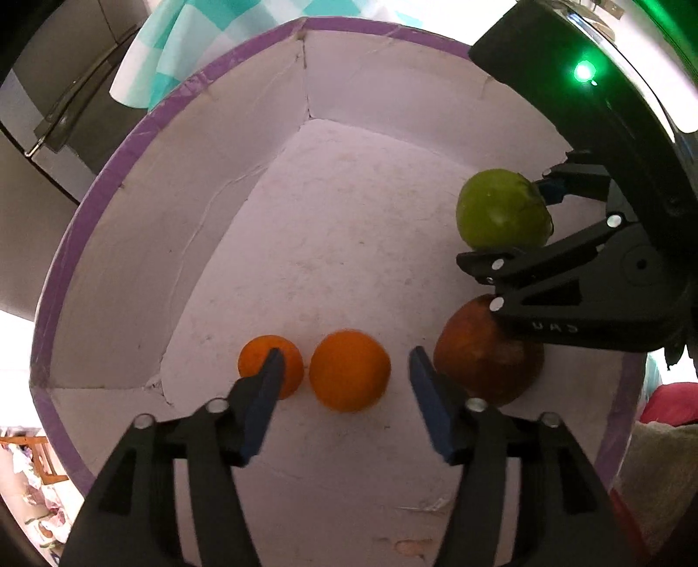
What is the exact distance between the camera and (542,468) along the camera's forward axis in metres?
0.045

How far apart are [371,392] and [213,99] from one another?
19.6cm

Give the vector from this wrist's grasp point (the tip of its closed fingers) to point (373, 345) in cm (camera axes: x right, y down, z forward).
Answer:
(1.4, -0.4, 0.9)

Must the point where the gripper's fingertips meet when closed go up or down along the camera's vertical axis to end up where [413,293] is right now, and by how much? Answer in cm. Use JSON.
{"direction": "up", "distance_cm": 3.1}

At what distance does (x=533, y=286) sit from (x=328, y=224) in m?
0.149

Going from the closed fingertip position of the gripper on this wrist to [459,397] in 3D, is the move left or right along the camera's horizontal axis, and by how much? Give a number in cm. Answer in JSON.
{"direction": "right", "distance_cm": 3.8}

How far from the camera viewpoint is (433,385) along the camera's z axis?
0.088m

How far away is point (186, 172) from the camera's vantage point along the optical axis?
134 millimetres

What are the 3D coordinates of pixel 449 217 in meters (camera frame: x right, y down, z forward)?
(0.082, -0.057, 0.202)

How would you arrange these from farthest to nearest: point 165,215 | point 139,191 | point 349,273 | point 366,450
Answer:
point 349,273 > point 366,450 > point 165,215 > point 139,191

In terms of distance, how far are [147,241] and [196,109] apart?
84 millimetres

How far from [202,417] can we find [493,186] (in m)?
0.168

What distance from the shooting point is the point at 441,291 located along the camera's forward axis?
0.606 ft

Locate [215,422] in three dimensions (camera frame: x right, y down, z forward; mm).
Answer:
(-39, 40, 66)

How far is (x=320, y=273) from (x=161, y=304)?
0.115 meters

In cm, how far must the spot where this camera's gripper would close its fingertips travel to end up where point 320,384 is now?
2.0

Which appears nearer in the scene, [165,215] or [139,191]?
[139,191]

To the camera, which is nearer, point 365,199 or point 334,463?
point 334,463

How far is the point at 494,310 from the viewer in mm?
99

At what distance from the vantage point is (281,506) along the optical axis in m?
0.121

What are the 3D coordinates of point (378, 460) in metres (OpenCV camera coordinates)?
(0.020, 0.114, 0.151)

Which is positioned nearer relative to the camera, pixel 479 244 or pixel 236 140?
pixel 479 244

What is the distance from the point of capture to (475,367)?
12.0 centimetres

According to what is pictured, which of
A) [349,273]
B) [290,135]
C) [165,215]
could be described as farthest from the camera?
[290,135]

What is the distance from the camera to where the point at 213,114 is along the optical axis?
0.130 metres

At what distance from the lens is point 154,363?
0.505 ft

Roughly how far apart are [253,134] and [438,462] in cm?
27.5
